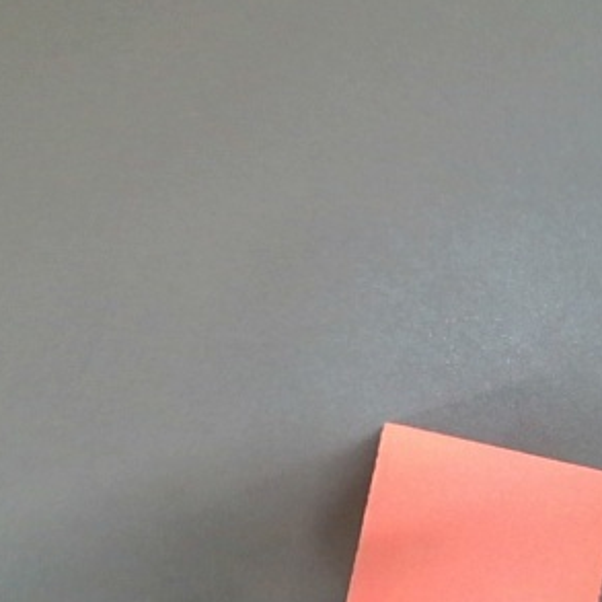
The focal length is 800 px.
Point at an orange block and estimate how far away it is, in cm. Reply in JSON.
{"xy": [485, 539], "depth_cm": 20.1}
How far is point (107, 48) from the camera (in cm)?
27.3
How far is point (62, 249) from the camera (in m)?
0.27
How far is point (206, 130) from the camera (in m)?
0.27
